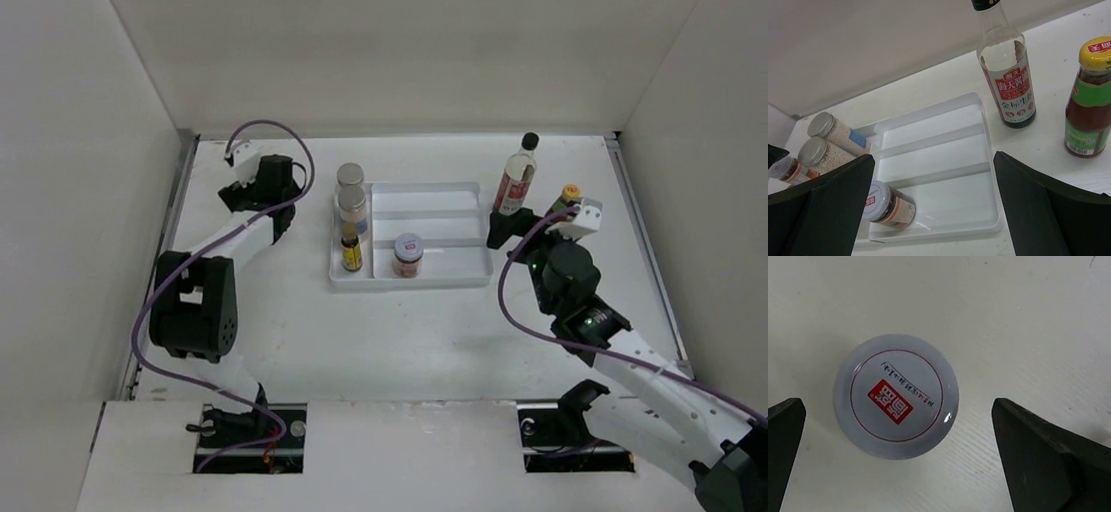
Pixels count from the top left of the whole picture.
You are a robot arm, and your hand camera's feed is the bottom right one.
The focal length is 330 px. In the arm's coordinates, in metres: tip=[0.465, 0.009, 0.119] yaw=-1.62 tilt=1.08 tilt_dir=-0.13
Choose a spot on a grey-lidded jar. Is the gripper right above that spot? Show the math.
Grey-lidded jar: pixel (896, 396)
Where the gripper would land: (895, 407)
Error right in the image ≈ 0.001 m
Error up in the image ≈ 0.005 m
Image right, in the arm's axes = (cos(yaw), sin(yaw)) = (cos(-1.62), sin(-1.62)) = (-0.049, -0.999)
Image up, in the arm's axes = (-sin(yaw), cos(yaw)) = (0.999, -0.049)
Move = error right · image right + error up · image up = 0.001 · (-0.049, -0.999) + 0.005 · (0.999, -0.049) = (0.005, -0.001) m
Target = tip + move = (0.465, 0.009) + (0.005, -0.001) = (0.470, 0.008) m
Distance to move = √(0.005² + (-0.001)²) = 0.005 m
Lined up (within 0.02 m)? 0.005 < 0.02, so yes
